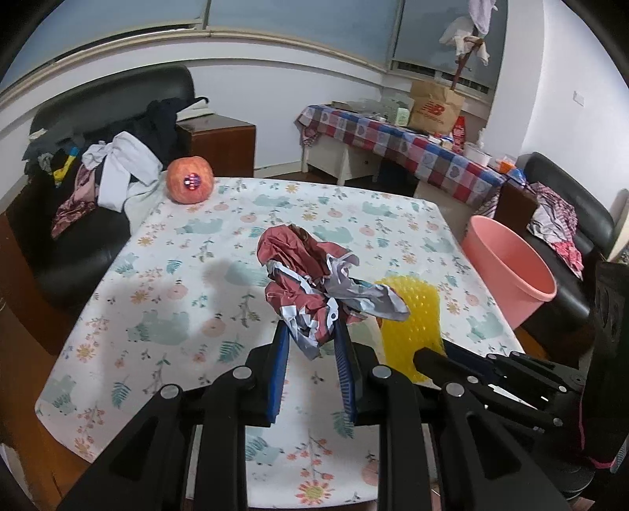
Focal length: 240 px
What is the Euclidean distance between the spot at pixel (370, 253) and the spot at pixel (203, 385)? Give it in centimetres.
25.1 centimetres

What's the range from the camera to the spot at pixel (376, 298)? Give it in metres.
0.124 metres

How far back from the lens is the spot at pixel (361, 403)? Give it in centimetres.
6.9 centimetres

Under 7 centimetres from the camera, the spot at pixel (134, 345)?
No

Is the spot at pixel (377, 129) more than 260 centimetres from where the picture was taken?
No

